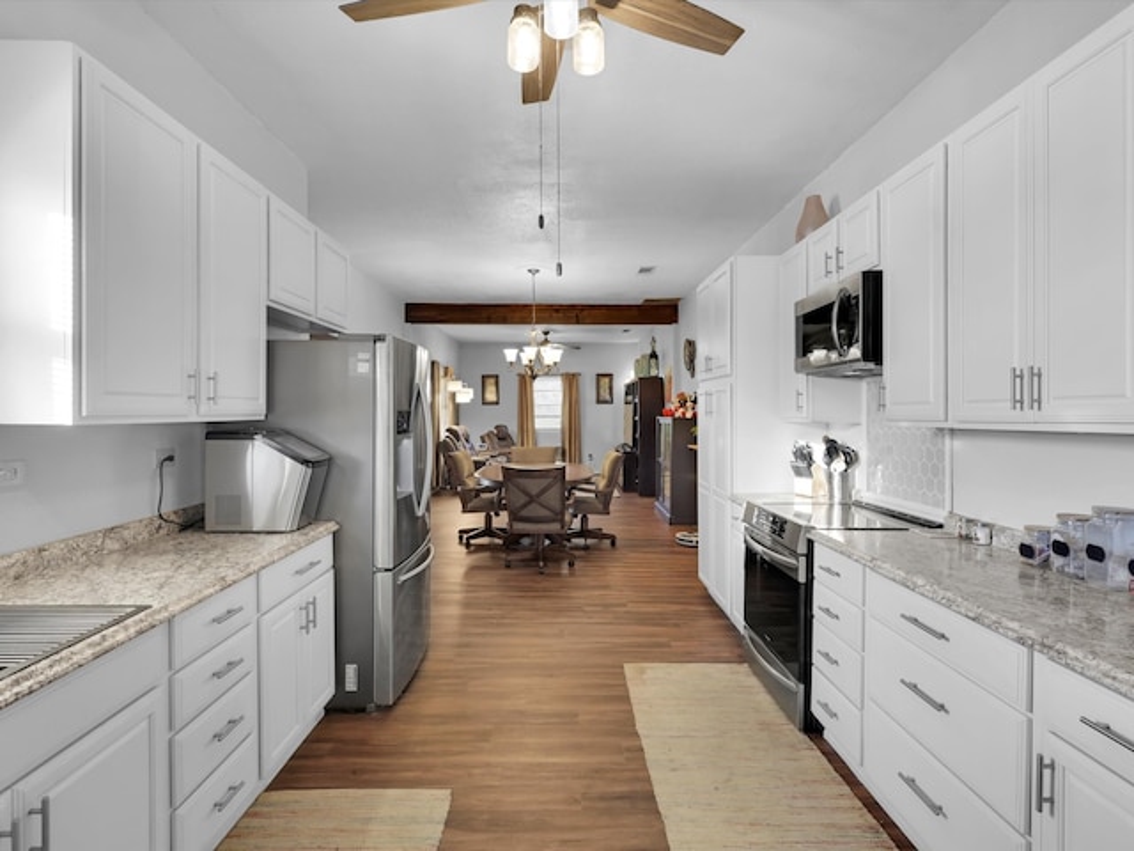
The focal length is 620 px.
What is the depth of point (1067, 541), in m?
1.74
